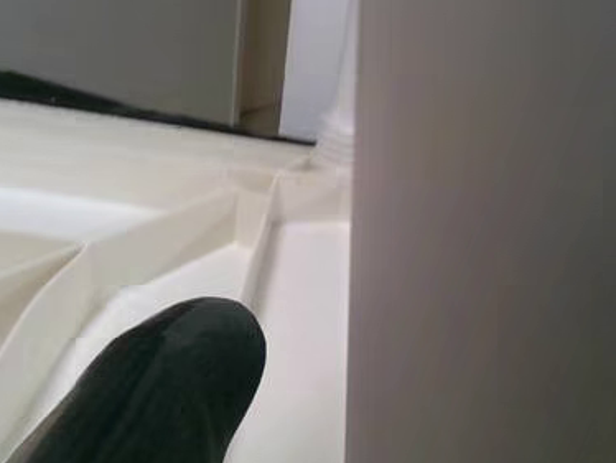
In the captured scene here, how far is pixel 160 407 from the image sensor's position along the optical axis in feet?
0.23

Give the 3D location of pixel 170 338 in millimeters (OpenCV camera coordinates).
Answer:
(-15, 12, 78)

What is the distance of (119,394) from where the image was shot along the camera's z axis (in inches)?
2.71

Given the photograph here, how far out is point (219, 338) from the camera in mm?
84

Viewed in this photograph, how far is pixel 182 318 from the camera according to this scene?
85 mm

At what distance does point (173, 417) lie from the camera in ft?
0.23

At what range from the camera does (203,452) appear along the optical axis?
0.07m

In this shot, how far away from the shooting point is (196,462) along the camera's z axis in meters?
0.07

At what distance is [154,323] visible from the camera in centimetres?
8.6

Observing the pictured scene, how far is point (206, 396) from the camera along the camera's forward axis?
7.6cm
